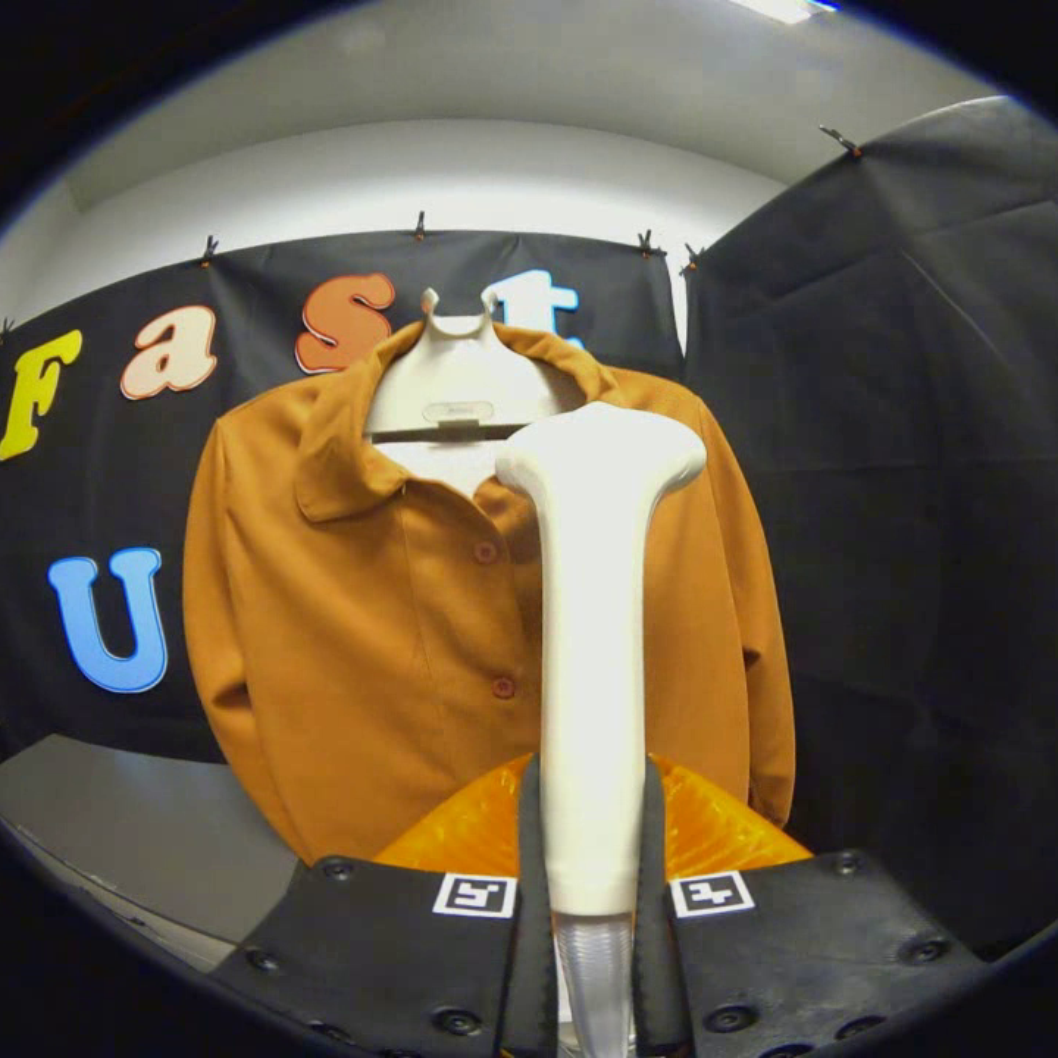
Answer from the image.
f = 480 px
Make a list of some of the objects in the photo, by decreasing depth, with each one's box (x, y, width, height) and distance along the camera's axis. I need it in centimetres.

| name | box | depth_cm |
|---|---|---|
| blue letter | [491, 269, 92, 79] | 92.8 |
| red letter | [295, 273, 100, 100] | 76.4 |
| white garment hanger | [364, 288, 221, 154] | 32.4 |
| brown button jacket | [182, 322, 613, 541] | 27.7 |

